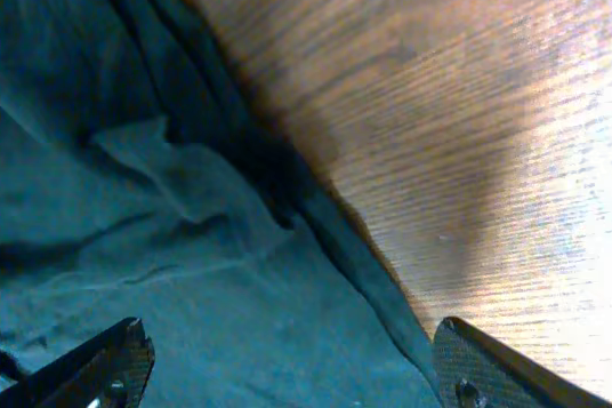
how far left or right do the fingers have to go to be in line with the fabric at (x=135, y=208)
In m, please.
left 0.066 meters

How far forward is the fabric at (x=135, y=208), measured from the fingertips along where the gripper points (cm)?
6.9 centimeters

